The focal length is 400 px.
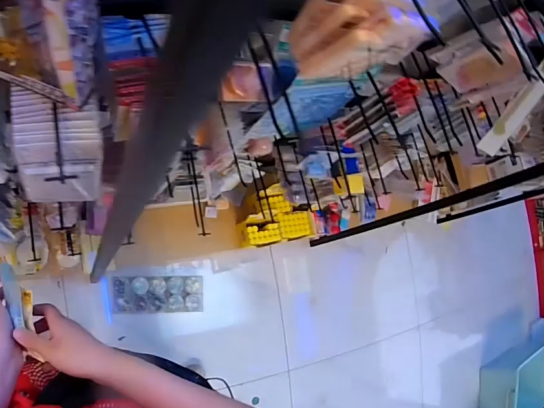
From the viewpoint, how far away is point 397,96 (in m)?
0.666

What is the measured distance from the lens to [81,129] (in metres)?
0.383

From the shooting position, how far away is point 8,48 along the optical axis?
11.54 inches

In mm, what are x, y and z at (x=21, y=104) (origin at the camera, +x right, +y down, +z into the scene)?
(-254, -116, 353)

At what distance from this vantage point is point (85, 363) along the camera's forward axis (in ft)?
1.119

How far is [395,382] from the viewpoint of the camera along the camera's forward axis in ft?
5.562

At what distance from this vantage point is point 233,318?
1.833m

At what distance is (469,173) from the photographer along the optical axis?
95.9 cm

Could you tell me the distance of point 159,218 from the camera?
1299 millimetres

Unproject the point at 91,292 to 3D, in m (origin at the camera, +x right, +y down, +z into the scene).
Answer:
(-0.571, 0.284, 1.157)

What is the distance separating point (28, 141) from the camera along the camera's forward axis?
0.354 m

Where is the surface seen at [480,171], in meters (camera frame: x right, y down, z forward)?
(0.566, -0.099, 0.953)
